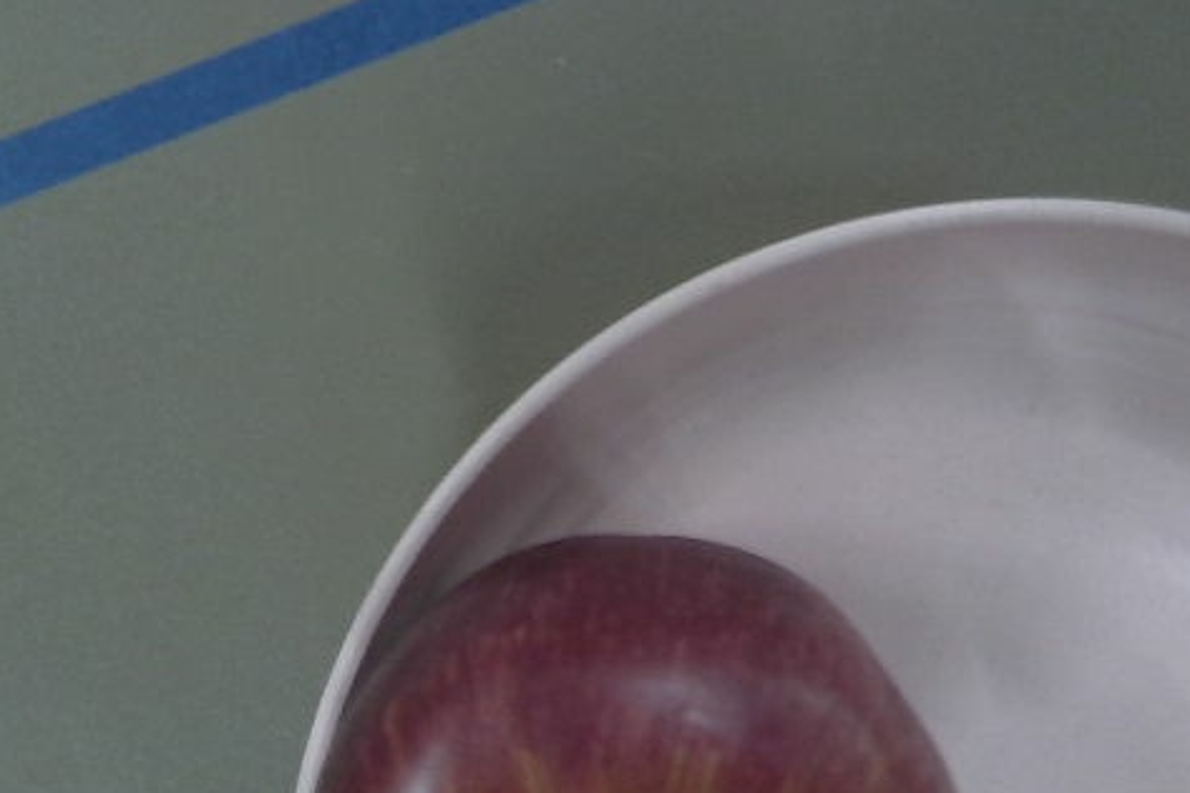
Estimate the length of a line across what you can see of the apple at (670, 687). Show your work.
True span ≈ 6.8 cm
Edges: (358, 687), (894, 687)
Apparent span = 894 - 358 = 536 px
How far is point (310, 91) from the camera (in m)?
0.185
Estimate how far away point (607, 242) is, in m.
0.183
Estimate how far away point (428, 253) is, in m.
0.184
